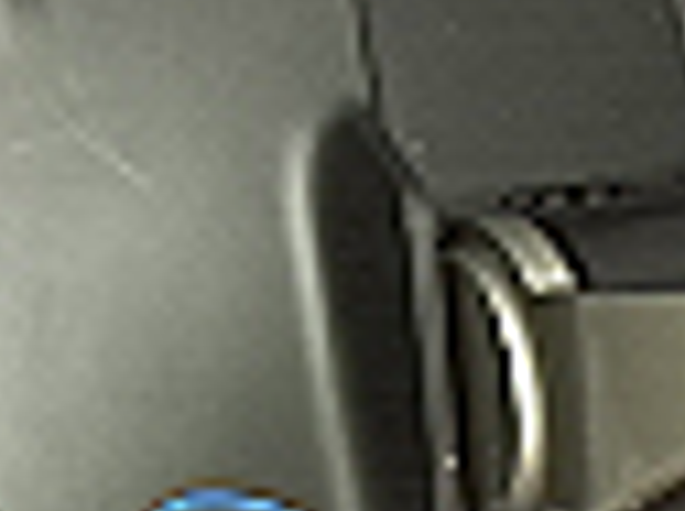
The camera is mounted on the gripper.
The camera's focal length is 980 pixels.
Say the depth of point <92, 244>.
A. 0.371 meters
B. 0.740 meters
A.
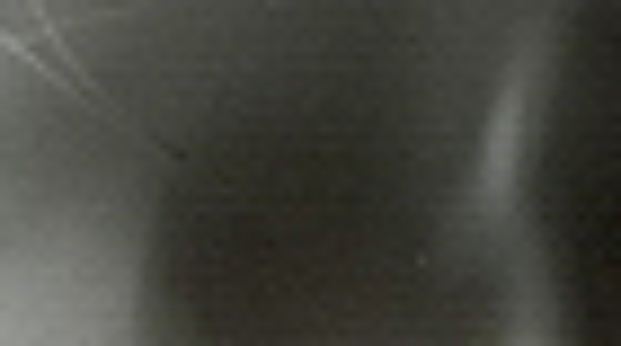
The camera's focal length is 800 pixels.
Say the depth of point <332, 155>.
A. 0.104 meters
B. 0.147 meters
B.
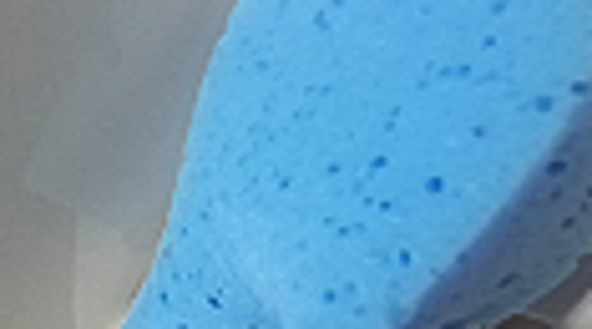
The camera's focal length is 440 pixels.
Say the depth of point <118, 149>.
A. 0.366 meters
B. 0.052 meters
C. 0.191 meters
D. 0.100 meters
C.
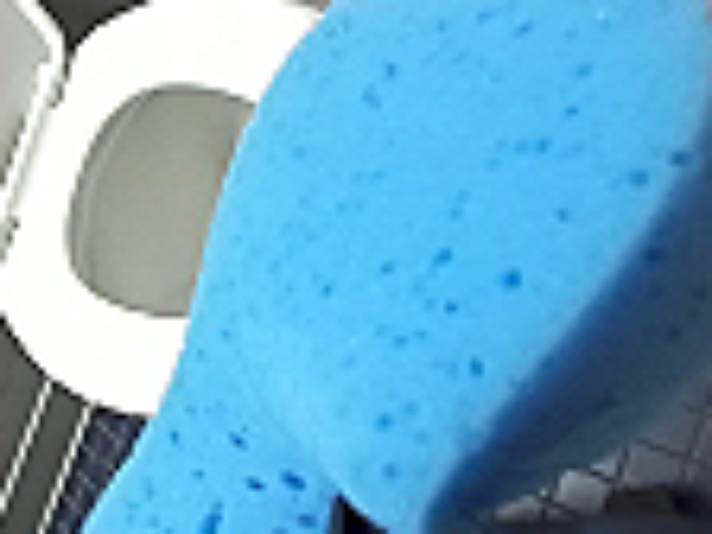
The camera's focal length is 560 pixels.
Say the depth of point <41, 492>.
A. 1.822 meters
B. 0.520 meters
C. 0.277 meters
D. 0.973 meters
D.
